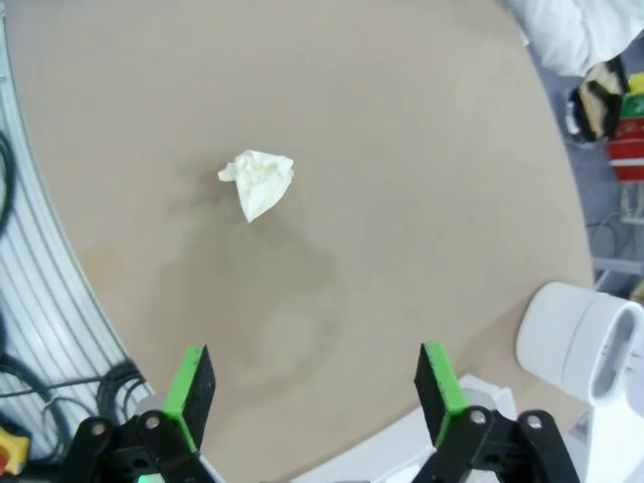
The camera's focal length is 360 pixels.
1. How far from the camera would you say the table at (404, 152) is in millimeters? Leave out the unit.
362
2. distance camera pixel (495, 235)
Report lengths in millimeters. Leave out the unit.
404
3. When you look at this photo, can you tell me which of the two, pixel (91, 435) or pixel (298, 337), is positioned farther away from the camera that took it?
pixel (298, 337)
